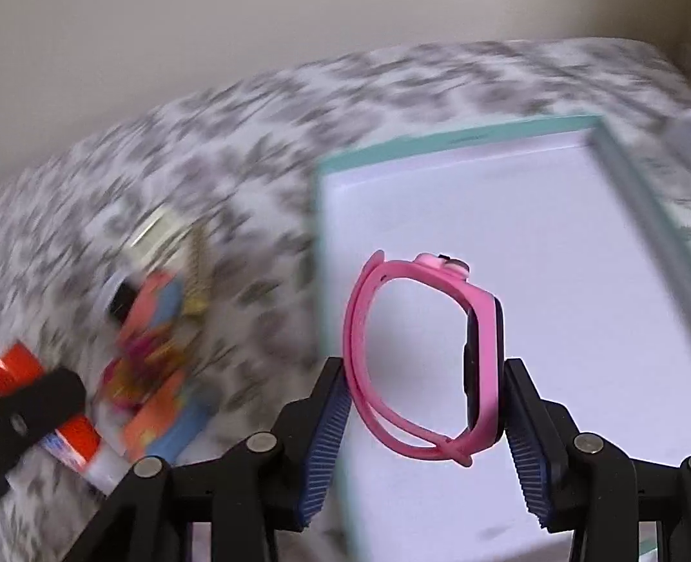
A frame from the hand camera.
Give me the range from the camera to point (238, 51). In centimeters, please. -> 43.6cm
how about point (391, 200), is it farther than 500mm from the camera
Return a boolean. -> False
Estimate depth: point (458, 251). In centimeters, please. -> 25.5cm
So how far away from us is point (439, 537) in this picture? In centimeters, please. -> 17.6cm
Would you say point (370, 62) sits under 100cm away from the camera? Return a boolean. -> True
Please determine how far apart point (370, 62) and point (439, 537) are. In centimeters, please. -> 44.5cm
